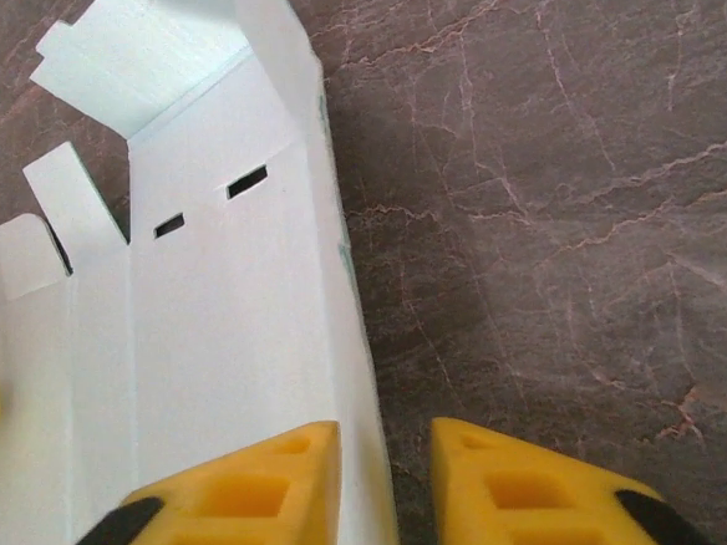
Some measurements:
<question>The spot at (717, 219) — depth?</question>
<answer>The camera is separated from the spot at (717, 219) by 10.0 centimeters.</answer>
<question>How far does the spot at (527, 436) lie from the point of view of this shot?</question>
<answer>Relative to the camera, the spot at (527, 436) sits at a depth of 11.4 centimeters.</answer>
<question>please estimate depth for the spot at (86, 15)</question>
<answer>The estimated depth of the spot at (86, 15) from the camera is 15.1 centimeters.</answer>
<question>Estimate the distance between the camera and the spot at (295, 488).</question>
<answer>In camera coordinates, the spot at (295, 488) has a depth of 6.8 centimeters.</answer>
